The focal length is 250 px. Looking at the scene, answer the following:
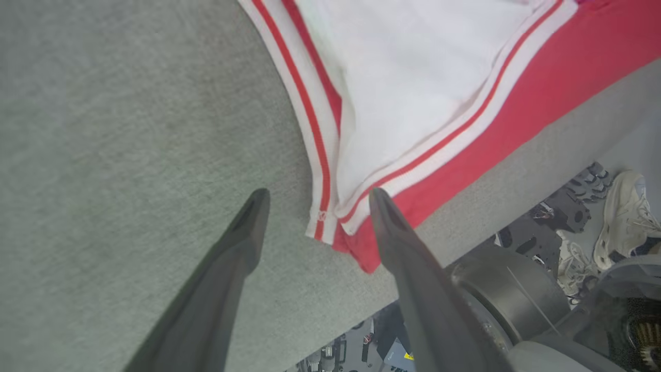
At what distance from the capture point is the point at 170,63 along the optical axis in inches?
3.98

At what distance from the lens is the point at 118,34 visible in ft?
0.31

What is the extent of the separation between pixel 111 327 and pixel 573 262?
84.1 centimetres

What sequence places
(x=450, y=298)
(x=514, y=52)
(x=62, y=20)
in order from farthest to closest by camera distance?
(x=514, y=52), (x=62, y=20), (x=450, y=298)

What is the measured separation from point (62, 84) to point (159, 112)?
0.121ft

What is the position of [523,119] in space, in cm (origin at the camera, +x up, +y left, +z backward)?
(3.5, -11.6, -14.9)

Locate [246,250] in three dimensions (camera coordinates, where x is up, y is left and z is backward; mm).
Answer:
(-23, 26, -79)

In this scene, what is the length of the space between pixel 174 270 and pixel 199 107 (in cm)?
8.0

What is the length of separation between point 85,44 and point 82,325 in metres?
0.13

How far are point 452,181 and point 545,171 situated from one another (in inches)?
3.57

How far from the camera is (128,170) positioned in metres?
0.10

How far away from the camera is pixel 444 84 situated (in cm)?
13.2

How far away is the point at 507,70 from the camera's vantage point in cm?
13.5

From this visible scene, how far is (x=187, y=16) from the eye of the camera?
0.325ft

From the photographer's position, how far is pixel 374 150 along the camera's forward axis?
0.430 feet

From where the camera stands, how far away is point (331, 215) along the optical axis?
13.4 cm

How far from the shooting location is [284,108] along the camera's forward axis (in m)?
0.12

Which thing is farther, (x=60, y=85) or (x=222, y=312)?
(x=60, y=85)

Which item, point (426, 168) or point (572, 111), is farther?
point (572, 111)

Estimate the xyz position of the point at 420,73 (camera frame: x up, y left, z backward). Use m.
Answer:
(0.053, -0.045, -0.126)

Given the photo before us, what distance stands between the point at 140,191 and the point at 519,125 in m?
0.21

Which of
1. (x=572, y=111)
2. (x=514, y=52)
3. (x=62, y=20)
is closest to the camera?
(x=62, y=20)
